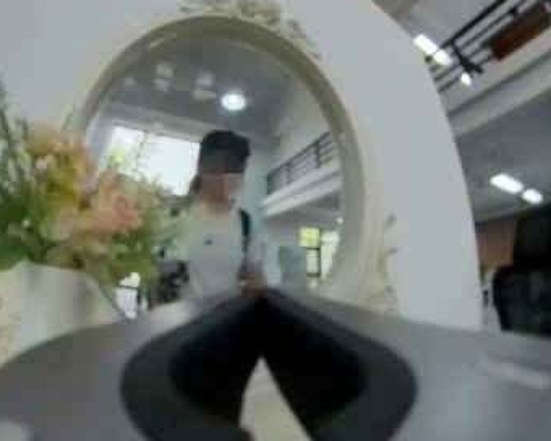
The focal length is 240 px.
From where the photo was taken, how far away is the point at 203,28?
1.154 ft

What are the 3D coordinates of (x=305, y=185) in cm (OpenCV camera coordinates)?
(5.6, -6.4, 44.9)

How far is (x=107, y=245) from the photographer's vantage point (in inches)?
6.71

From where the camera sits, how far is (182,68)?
1.187 ft

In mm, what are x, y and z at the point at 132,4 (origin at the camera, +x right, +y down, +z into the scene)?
(-274, -401, 301)

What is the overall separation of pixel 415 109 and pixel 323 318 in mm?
807

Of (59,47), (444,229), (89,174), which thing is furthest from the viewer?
(444,229)

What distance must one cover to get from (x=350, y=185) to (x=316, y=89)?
216mm

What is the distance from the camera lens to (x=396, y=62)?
0.686m

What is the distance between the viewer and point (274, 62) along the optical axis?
0.446 meters

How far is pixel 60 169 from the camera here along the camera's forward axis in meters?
0.129

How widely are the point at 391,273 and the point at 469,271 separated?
394 millimetres

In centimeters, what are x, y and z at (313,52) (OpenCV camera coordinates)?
(8.5, -34.2, 42.6)

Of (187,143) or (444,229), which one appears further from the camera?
(444,229)

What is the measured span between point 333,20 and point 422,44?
5392 mm

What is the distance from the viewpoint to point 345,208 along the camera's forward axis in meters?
0.448

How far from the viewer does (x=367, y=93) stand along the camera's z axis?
1.793ft

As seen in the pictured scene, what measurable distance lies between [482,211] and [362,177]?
615.0 cm

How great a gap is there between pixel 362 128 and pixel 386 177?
0.419 ft

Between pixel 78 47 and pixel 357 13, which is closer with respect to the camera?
pixel 78 47

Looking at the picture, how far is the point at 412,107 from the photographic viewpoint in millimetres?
652

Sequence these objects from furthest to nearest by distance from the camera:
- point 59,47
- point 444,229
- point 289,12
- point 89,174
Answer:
point 444,229, point 289,12, point 59,47, point 89,174

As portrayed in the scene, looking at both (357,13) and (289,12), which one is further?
(357,13)
